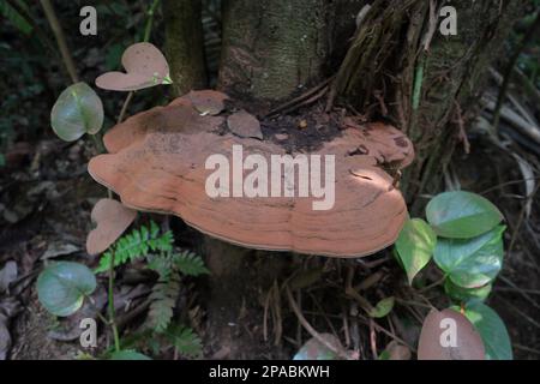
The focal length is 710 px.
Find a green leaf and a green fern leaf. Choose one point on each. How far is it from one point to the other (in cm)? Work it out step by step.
Green leaf: pixel (462, 215), depth ≈ 78.3 cm
Green fern leaf: pixel (137, 246), depth ≈ 80.1 cm
Offset across the image ≈ 36.1 cm
Depth offset = 80.1 - 78.3 = 1.8 cm
Straight-line distance = √(offset across the image² + depth offset²) = √(36.1² + 1.8²) = 36.1 cm
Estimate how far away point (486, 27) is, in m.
0.743
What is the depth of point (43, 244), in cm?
90.3
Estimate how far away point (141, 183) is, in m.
0.642
